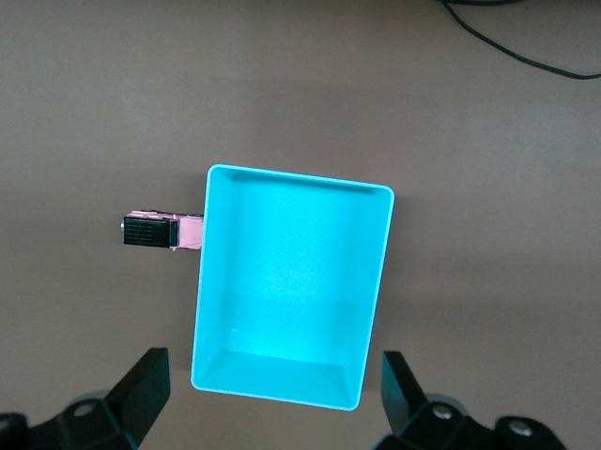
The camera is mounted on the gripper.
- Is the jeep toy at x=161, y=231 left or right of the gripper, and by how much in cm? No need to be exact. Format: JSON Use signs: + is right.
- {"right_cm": -19}
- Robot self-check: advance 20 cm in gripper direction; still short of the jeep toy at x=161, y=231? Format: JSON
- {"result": true}
